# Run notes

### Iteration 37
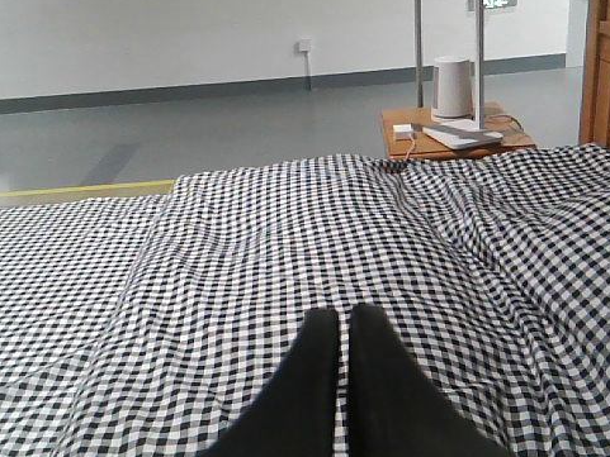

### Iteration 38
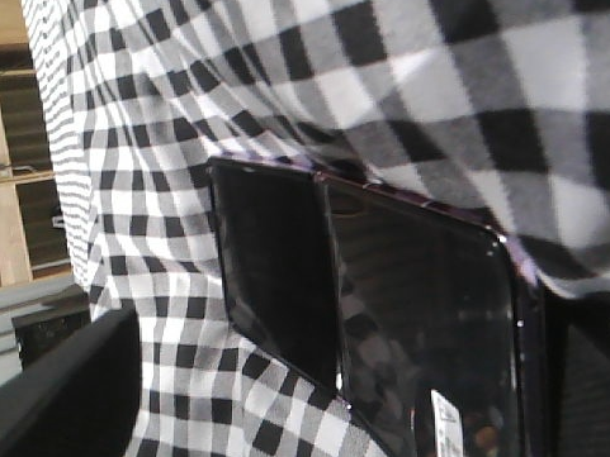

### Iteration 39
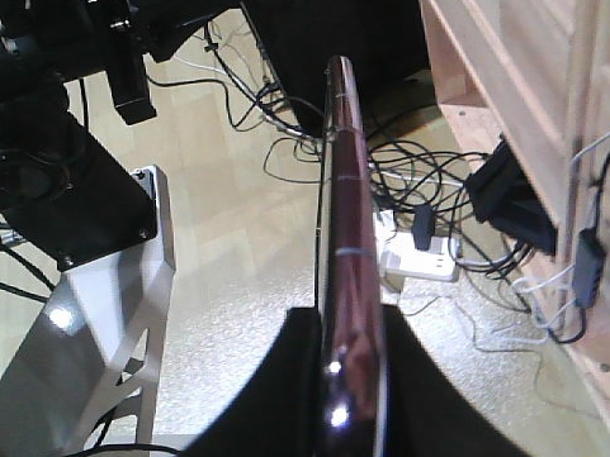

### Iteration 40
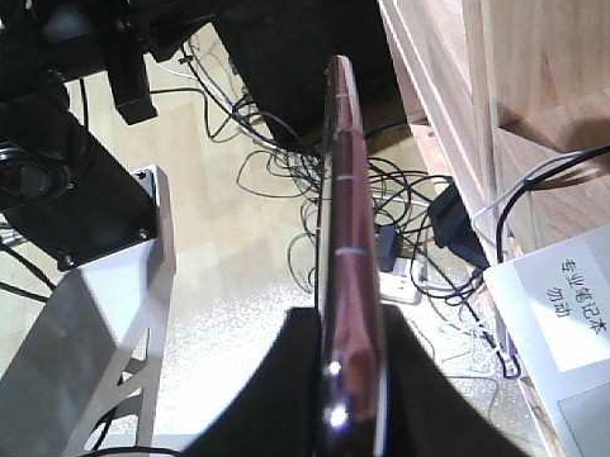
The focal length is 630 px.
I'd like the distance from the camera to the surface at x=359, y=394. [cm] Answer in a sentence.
The distance between the lens and the surface at x=359, y=394 is 8.4 centimetres.

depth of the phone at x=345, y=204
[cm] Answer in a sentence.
In this image, the depth of the phone at x=345, y=204 is roughly 12.1 centimetres.

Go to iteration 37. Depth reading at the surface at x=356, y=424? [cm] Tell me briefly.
The depth of the surface at x=356, y=424 is 10.4 centimetres.

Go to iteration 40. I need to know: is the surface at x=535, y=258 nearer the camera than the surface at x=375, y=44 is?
Yes

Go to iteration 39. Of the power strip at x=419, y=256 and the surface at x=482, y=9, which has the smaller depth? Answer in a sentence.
Between the power strip at x=419, y=256 and the surface at x=482, y=9, the one more in the foreground is the surface at x=482, y=9.

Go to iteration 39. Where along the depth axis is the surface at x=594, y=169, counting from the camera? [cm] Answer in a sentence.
Along the camera's viewing axis, the surface at x=594, y=169 is 60.3 centimetres out.

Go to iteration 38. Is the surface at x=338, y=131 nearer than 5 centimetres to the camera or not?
No

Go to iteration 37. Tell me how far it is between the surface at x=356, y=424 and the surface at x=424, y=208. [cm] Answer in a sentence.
The vector from the surface at x=356, y=424 to the surface at x=424, y=208 has a length of 113.2 centimetres.

